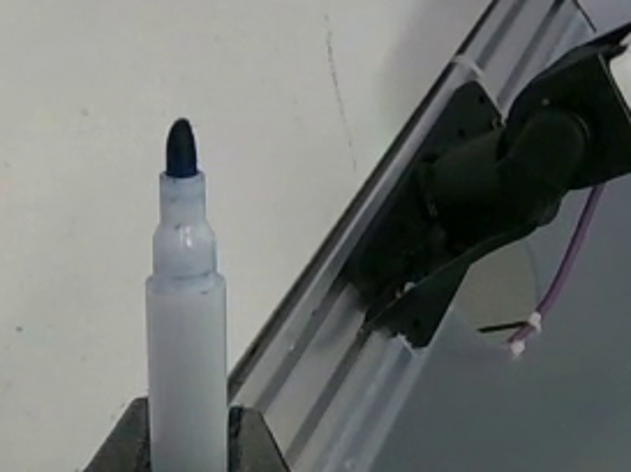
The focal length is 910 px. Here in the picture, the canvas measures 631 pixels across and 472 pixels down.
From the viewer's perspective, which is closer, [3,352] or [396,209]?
[3,352]

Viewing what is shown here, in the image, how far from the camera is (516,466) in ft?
1.871

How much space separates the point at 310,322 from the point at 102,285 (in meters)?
0.125

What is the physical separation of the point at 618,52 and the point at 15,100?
0.283 m

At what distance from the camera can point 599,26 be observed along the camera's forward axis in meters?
0.789

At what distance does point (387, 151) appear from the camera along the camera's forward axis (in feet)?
1.872

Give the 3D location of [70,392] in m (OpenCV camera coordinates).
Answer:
(-0.106, 0.067, 0.379)

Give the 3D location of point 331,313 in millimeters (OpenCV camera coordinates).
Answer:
(8, 43, 495)

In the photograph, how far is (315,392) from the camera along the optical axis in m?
0.473

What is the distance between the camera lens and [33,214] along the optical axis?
1.280ft

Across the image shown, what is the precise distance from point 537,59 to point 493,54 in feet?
0.186

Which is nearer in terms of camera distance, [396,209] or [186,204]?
[186,204]

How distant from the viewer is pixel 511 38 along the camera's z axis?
70.0 cm

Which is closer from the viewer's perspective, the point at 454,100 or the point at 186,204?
the point at 186,204

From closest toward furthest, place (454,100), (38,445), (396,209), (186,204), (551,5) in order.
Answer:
1. (186,204)
2. (38,445)
3. (396,209)
4. (454,100)
5. (551,5)

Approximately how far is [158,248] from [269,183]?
396 millimetres

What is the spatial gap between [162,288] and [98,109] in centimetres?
34.8

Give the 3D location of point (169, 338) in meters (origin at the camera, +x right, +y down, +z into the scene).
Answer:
(-0.016, 0.011, 0.099)

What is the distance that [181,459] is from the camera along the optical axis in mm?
102

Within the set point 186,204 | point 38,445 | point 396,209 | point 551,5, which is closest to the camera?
point 186,204

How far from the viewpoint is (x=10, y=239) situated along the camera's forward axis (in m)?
0.379

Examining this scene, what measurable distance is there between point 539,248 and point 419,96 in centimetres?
14.1

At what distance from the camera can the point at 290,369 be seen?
46.5 centimetres
